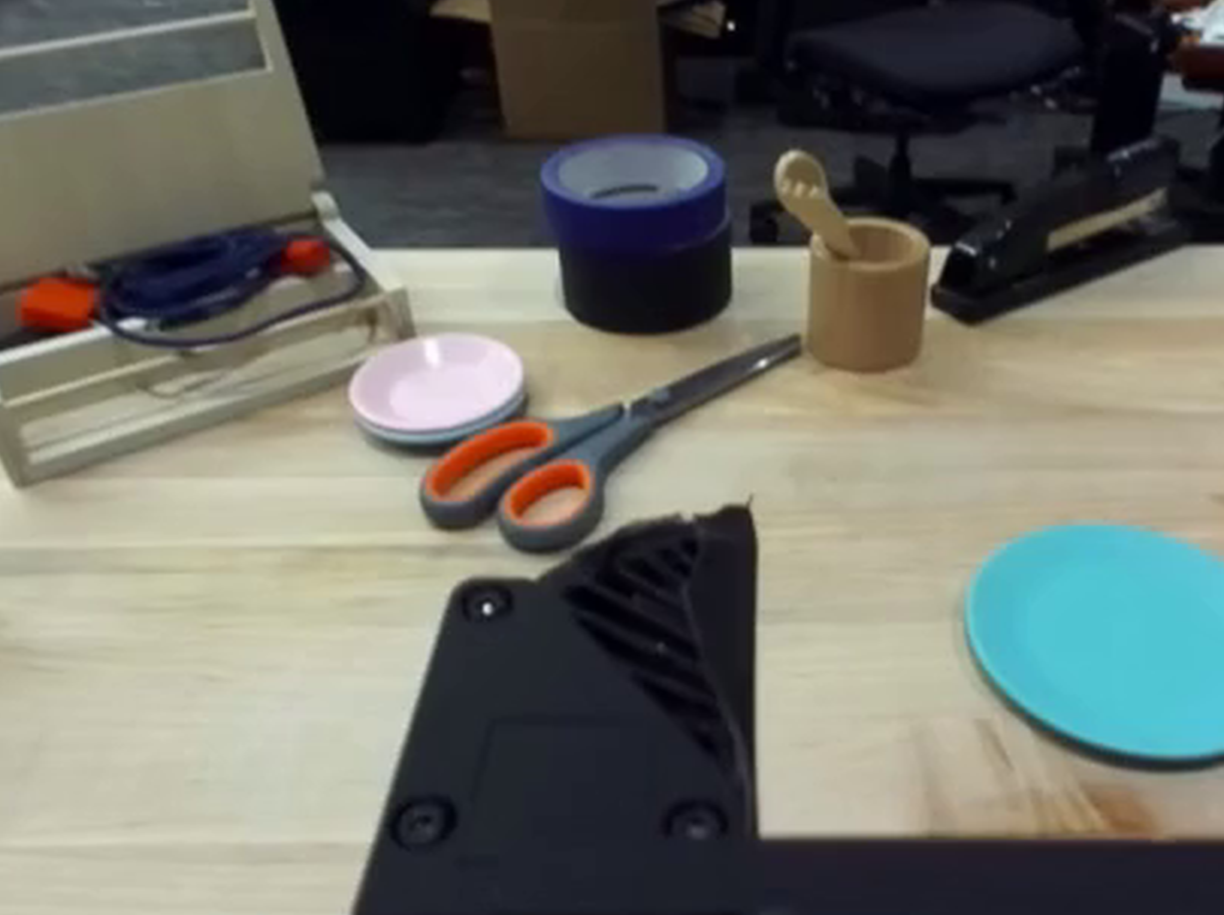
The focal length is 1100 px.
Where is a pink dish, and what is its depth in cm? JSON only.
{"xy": [439, 382], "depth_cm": 52.5}
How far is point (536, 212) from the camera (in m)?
2.75
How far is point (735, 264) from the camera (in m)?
0.65
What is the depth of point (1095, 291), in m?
0.62
